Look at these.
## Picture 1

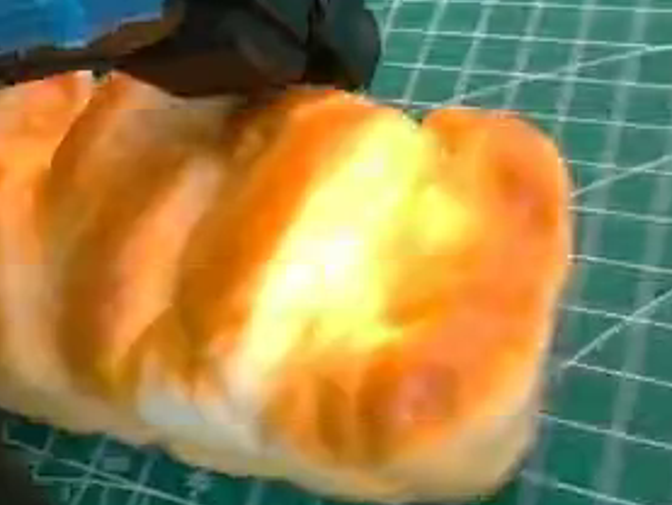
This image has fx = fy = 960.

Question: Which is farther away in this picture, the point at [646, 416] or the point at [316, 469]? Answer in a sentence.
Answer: Of the point at [646, 416] and the point at [316, 469], the more distant from the viewpoint is the point at [646, 416].

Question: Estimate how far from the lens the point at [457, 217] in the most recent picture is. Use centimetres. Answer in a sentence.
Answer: The estimated depth of the point at [457, 217] in the most recent picture from the camera is 13.0 cm.

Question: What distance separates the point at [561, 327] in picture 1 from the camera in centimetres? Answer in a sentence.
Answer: As far as I can tell, the point at [561, 327] in picture 1 is 16.1 cm from the camera.

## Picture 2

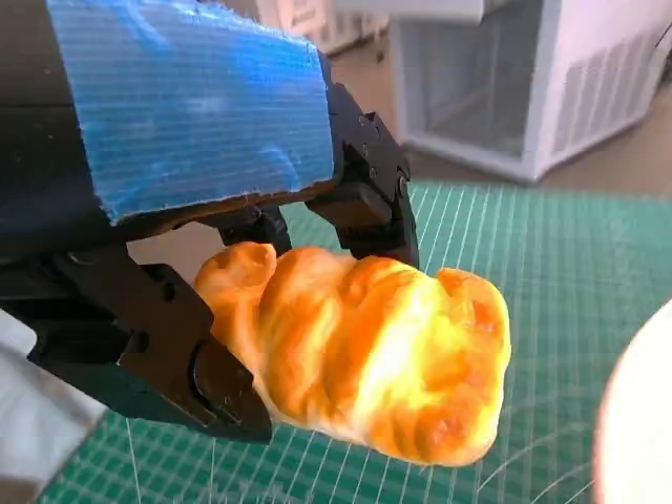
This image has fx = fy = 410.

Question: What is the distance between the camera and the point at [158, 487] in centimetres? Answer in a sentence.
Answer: From the lens, the point at [158, 487] is about 19.6 cm away.

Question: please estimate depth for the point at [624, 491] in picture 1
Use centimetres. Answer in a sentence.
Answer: Along the camera's viewing axis, the point at [624, 491] in picture 1 is 14.5 cm out.

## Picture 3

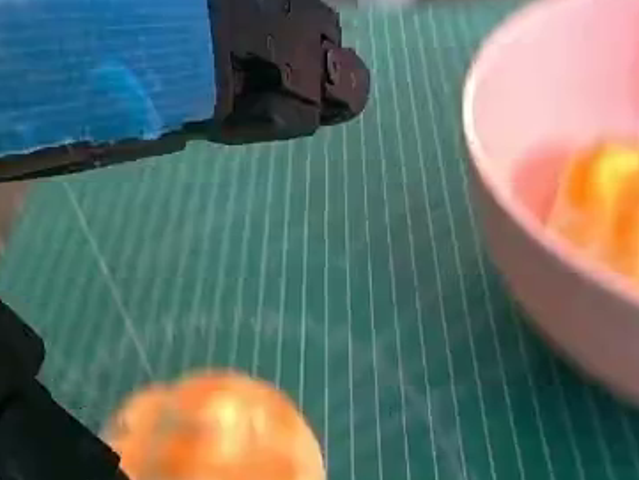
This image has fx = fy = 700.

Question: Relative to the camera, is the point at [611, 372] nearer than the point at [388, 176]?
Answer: Yes

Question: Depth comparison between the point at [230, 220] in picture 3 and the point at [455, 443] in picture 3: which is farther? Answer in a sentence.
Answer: Seen from the camera, of the point at [230, 220] in picture 3 and the point at [455, 443] in picture 3 the further one is the point at [230, 220] in picture 3.

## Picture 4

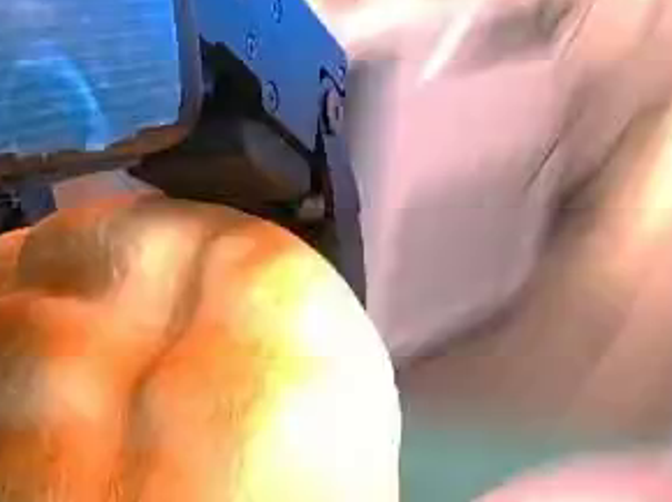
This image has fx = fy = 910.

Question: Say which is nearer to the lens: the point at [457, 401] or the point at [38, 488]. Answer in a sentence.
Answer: Of the point at [457, 401] and the point at [38, 488], the lower depth value goes to the point at [38, 488].

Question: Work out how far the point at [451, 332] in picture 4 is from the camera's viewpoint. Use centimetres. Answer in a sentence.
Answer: The range from the camera to the point at [451, 332] in picture 4 is 187.9 cm.

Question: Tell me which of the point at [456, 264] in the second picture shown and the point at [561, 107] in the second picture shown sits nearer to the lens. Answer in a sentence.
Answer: Between the point at [456, 264] in the second picture shown and the point at [561, 107] in the second picture shown, the one closer to the camera is the point at [456, 264] in the second picture shown.

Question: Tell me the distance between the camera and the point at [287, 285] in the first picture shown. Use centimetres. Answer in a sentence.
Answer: The image puts the point at [287, 285] in the first picture shown at a depth of 12.2 cm.

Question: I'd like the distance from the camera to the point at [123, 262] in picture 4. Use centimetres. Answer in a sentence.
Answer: The camera is separated from the point at [123, 262] in picture 4 by 11.4 cm.

